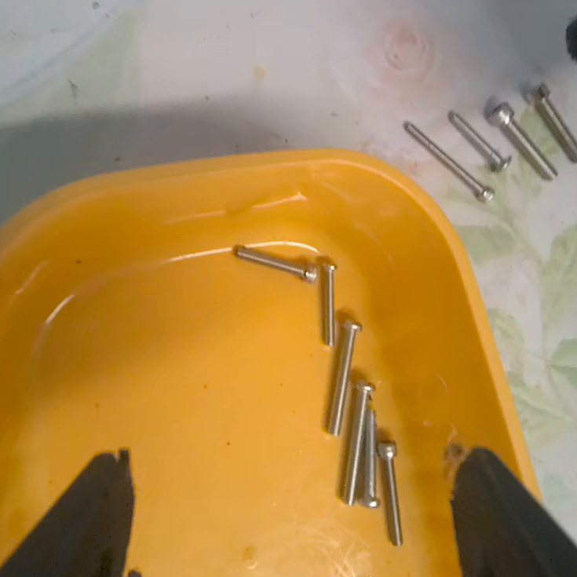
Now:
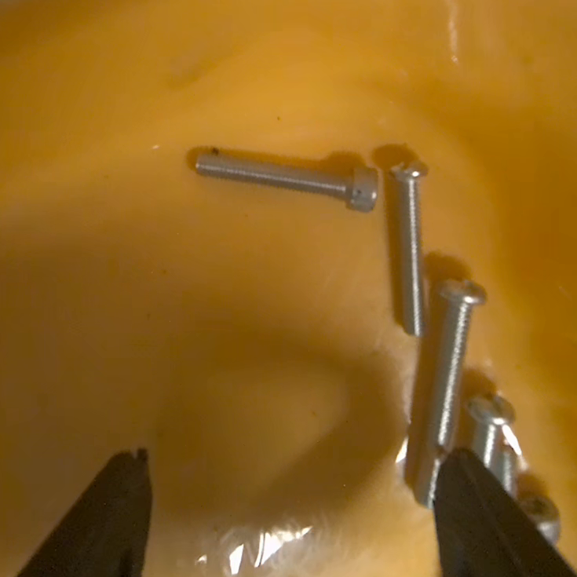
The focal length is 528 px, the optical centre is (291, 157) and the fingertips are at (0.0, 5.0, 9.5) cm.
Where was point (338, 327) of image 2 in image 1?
[295, 340]
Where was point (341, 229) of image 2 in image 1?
[299, 291]
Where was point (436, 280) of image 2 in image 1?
[341, 320]
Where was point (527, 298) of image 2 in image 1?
[380, 331]
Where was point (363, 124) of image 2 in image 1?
[311, 244]
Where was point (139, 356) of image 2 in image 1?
[200, 343]
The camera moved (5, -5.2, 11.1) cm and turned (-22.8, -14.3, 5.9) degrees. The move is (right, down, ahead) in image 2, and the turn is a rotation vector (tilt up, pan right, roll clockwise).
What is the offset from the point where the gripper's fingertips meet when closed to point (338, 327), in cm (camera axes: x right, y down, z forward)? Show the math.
In image 1: (295, 340)
Lens distortion: small
With the camera's turn undone = (295, 340) rotated by (22.8, 14.3, -5.9) degrees = (435, 117)
Disparity in y = 117 - 327 = -210 px
Pixels from centre = 117 - 157 = -40 px
Depth = (focal length × move down - pixels from centre × move ahead) / disparity = (528 × (-5.2) - (-40) × 11.1) / (-210) = (-2745.6 - (-444)) / (-210) = -2301.6 / (-210) = 11.0 cm
Right of the camera ≈ 1.0 cm
Down from the camera ≈ 3.3 cm
From the fingertips = (right, down, depth) - fingertips = (1.0, 3.3, 11.0) - (0.0, 5.0, 9.5) = (1.0, -1.7, 1.5) cm
Is that point where the fingertips would close? no
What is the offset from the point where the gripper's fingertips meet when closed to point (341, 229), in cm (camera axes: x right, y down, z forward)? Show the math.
In image 1: (299, 291)
Lens distortion: small, but non-square pixels can throw off triangulation
Estimated depth ≈ 10.7 cm
Right of the camera = (x - centre x) × depth / focal length = (341 - 291) × 10.7 / 528 = 1.0 cm
Down from the camera = (y - centre y) × depth / focal length = (229 - 157) × 10.7 / 528 = 1.5 cm
From the fingertips = (right, down, depth) - fingertips = (1.0, 1.5, 10.7) - (0.0, 5.0, 9.5) = (1.0, -3.5, 1.2) cm
Is that point where the fingertips would close? no
